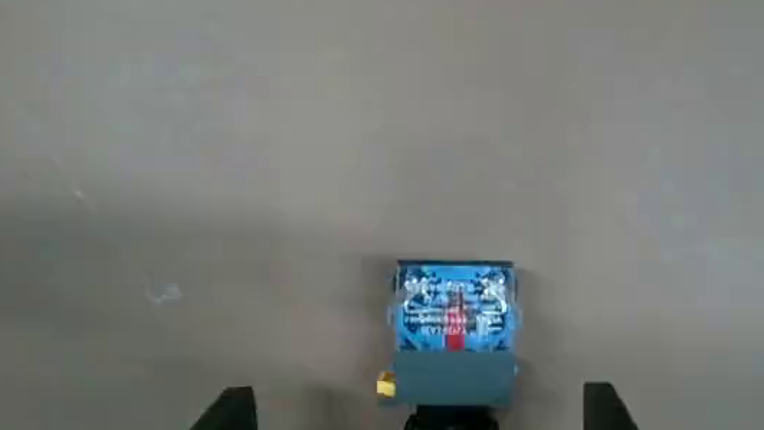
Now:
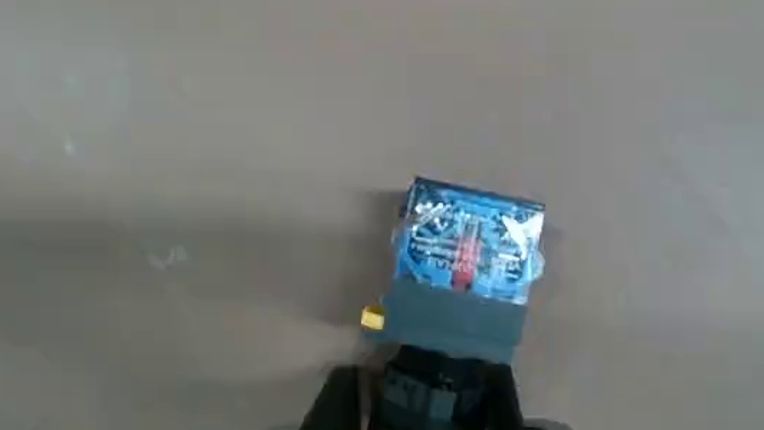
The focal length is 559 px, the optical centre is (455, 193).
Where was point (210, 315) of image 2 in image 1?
[205, 344]
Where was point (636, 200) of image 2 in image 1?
[596, 248]
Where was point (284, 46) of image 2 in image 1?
[277, 99]
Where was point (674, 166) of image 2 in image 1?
[632, 217]
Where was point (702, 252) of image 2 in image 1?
[656, 297]
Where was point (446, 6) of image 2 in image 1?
[426, 65]
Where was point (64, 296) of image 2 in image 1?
[73, 323]
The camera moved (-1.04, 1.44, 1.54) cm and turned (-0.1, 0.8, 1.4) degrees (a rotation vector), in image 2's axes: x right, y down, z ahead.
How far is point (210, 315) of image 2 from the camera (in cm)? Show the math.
Same point in image 1: (205, 344)
Lens distortion: small
Corrected for the turn = (205, 344) rotated by (0.1, -0.8, -1.4) degrees = (199, 350)
Parallax in y = 350 - 315 = 35 px
Pixels from centre = 350 - 193 = 157 px
Depth = (focal length × move down - pixels from centre × move ahead) / parallax = (559 × 1.44 - 157 × 1.54) / 35 = (804.96 - 241.78) / 35 = 563.18 / 35 = 16.1 cm
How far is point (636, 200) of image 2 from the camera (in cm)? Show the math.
Same point in image 1: (596, 248)
Lens distortion: small
Corrected for the turn = (596, 248) rotated by (0.1, -0.8, -1.4) degrees = (589, 243)
Parallax in x = 589 - 636 = -47 px
Pixels from centre = 589 - 455 = 134 px
Depth = (focal length × move right - pixels from centre × move ahead) / parallax = (559 × (-1.04) - 134 × 1.54) / (-47) = (-581.36 - 206.36) / (-47) = -787.72 / (-47) = 16.8 cm
